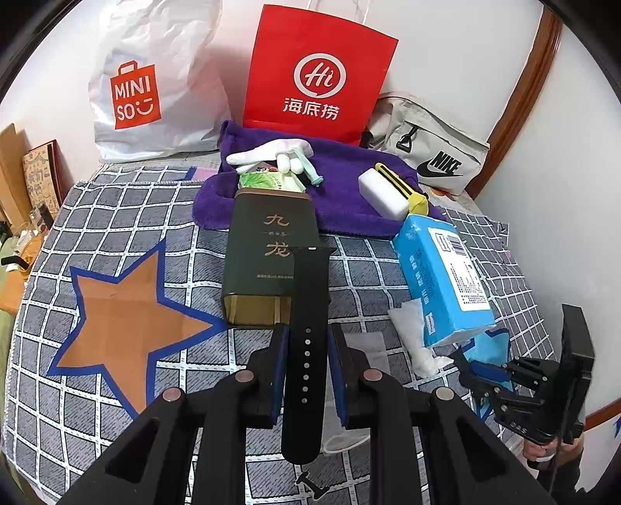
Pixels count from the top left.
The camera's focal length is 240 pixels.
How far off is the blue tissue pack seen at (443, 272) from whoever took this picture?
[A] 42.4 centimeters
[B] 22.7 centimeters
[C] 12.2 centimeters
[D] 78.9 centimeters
B
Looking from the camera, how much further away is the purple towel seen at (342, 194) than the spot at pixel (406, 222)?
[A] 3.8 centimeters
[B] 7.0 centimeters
B
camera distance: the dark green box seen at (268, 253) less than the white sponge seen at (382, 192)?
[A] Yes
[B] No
A
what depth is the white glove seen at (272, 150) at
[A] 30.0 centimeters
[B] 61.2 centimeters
A
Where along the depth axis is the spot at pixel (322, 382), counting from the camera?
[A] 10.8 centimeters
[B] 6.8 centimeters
A
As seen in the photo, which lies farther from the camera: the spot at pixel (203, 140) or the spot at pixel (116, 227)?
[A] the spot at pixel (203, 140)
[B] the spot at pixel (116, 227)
A
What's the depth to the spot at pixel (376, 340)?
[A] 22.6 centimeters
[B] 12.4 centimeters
A
